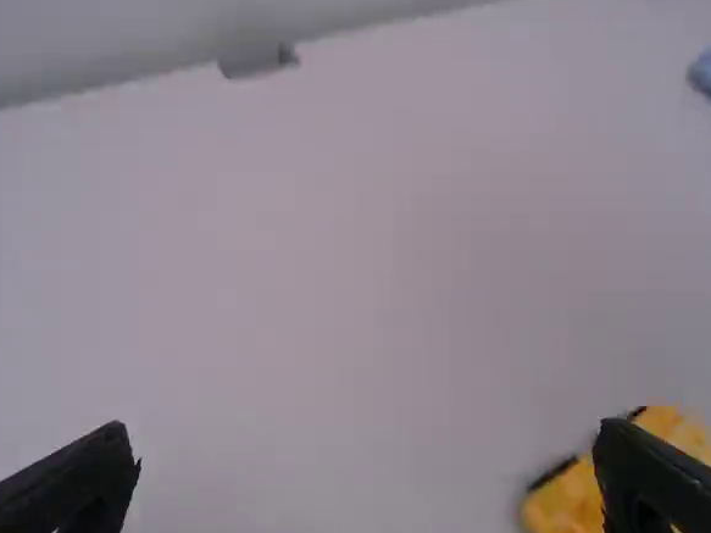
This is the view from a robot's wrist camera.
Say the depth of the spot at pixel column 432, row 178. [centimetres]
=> 33.8
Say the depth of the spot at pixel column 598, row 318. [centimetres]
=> 27.7
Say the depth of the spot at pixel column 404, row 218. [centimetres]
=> 31.4
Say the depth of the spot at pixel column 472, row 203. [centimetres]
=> 32.6
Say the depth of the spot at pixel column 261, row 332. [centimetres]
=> 25.9
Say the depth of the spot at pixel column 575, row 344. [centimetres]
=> 26.7
